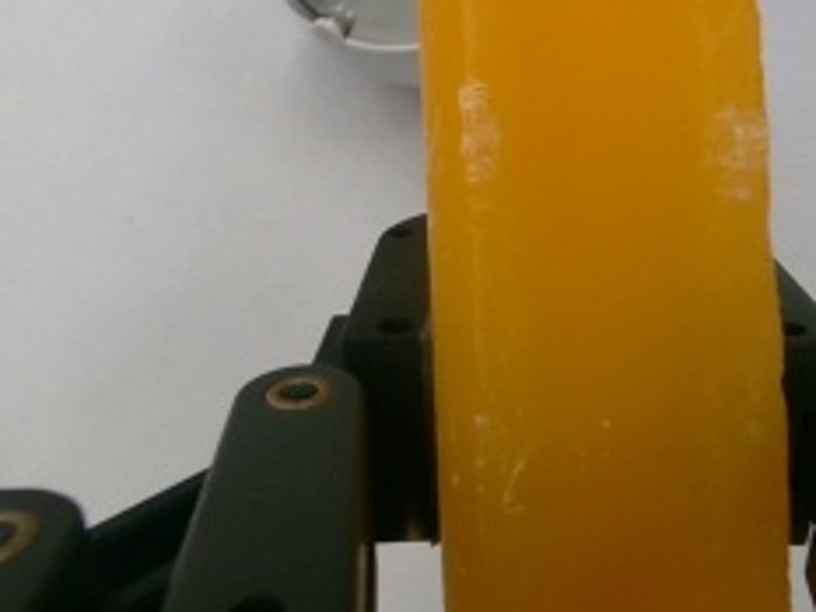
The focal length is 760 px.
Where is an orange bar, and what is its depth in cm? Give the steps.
Pixel: (607, 312)
Endpoints: (435, 302), (774, 289)
Span in pixels = √((774 − 435)² + (302 − 289)²) = 339 px
True span ≈ 3.4 cm
Distance from the camera = focal length × true span ÷ span in pixels = 760 × 3.4 ÷ 339 = 7.6 cm
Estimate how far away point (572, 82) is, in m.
0.07
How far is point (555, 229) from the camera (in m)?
0.07
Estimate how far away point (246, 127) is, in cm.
25.2
